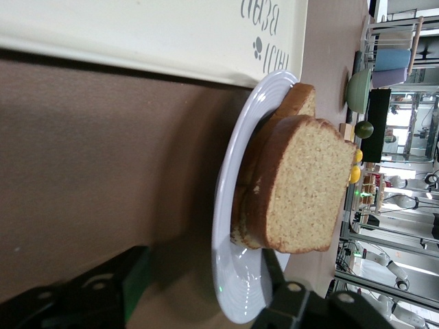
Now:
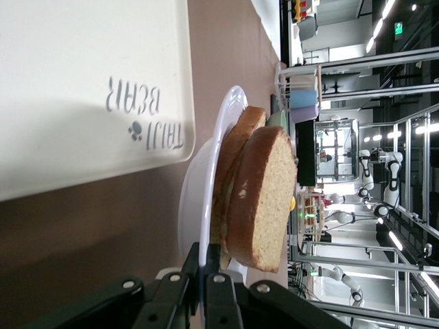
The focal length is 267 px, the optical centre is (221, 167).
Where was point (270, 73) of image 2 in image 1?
[359, 26]
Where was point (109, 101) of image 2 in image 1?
[243, 6]
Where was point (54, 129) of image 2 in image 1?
[203, 19]
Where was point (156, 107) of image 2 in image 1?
[275, 27]
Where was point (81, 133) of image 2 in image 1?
[221, 32]
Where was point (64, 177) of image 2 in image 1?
[205, 74]
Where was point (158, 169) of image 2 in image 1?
hidden
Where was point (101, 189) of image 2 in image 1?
[228, 100]
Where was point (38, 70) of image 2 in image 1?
out of view
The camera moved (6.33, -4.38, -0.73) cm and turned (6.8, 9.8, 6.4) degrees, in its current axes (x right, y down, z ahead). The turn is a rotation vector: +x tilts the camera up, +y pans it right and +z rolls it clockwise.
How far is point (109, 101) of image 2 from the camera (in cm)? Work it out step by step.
In image 1: (243, 6)
Lens distortion: small
Without the rotation = (243, 6) rotated by (-6.8, -9.8, -6.4) degrees = (182, 47)
Parallax in x = 182 - 109 = 73 px
Pixels from centre = 182 - 221 = -39 px
Depth = (focal length * move right - pixels from centre * move ahead) / parallax = (267 * 6.33 - (-39) * (-0.73)) / 73 = (1690.11 - 28.47) / 73 = 1661.64 / 73 = 22.8 cm
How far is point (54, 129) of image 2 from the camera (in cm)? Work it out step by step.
In image 1: (203, 19)
Lens distortion: small
Without the rotation = (203, 19) rotated by (-6.8, -9.8, -6.4) degrees = (144, 60)
Parallax in x = 144 - 54 = 90 px
Pixels from centre = 144 - 221 = -77 px
Depth = (focal length * move right - pixels from centre * move ahead) / parallax = (267 * 6.33 - (-77) * (-0.73)) / 90 = (1690.11 - 56.21) / 90 = 1633.9 / 90 = 18.2 cm
